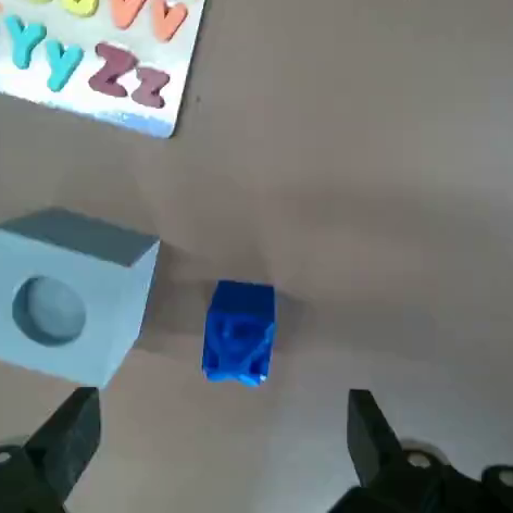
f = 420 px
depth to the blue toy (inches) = 10.8
